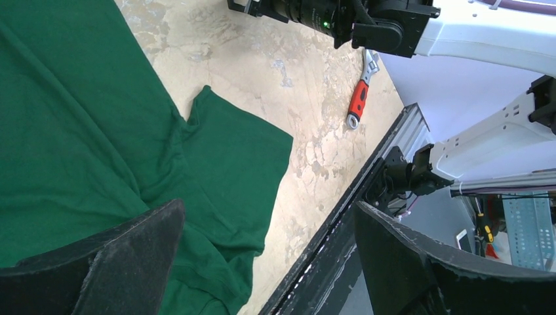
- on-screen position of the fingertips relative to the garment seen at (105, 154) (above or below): below
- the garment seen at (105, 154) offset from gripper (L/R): left by 19.0 cm
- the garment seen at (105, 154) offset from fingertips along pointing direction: 13.2 cm
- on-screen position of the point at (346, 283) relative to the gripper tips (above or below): below
